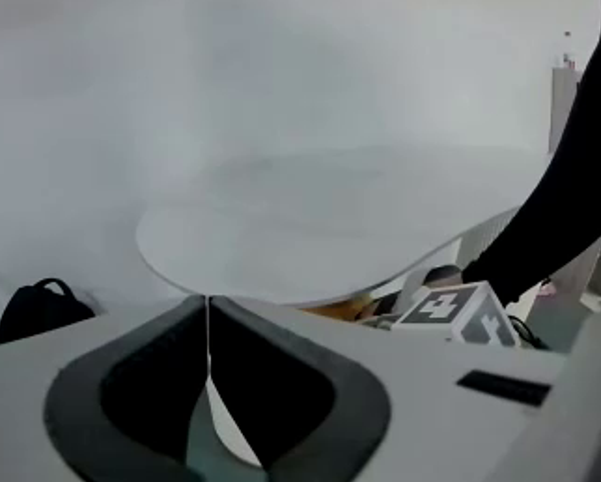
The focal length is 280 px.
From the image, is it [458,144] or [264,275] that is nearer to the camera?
[264,275]

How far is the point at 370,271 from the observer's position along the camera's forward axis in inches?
13.67

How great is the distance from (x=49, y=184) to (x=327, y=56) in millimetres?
927

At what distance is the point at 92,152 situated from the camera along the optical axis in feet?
2.03

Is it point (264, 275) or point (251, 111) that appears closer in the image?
point (264, 275)

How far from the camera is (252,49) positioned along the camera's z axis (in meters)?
0.63

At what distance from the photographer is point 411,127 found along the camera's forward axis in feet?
2.93

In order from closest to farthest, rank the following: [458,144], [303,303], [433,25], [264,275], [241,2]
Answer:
[303,303] < [264,275] < [241,2] < [433,25] < [458,144]

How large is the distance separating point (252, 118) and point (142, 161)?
341mm

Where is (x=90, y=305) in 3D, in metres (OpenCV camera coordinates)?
(-0.730, 0.283, 0.865)

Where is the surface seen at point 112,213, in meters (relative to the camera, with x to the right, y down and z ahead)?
(-0.555, -0.056, 0.727)

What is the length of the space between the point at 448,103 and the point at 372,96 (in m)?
0.32

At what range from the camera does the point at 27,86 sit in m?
0.46

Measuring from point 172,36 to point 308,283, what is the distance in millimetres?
683

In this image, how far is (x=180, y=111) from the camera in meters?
0.65

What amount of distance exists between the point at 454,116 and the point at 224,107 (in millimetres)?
798

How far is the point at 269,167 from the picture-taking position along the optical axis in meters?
0.79

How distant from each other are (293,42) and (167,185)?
0.55 m

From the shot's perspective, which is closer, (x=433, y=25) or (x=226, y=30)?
(x=226, y=30)

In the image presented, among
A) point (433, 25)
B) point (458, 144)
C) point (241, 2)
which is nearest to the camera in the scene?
point (241, 2)

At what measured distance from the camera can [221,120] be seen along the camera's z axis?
2.278ft

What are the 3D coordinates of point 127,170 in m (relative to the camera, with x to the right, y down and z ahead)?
(-0.483, -0.182, 0.679)

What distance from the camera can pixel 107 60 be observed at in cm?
51.1
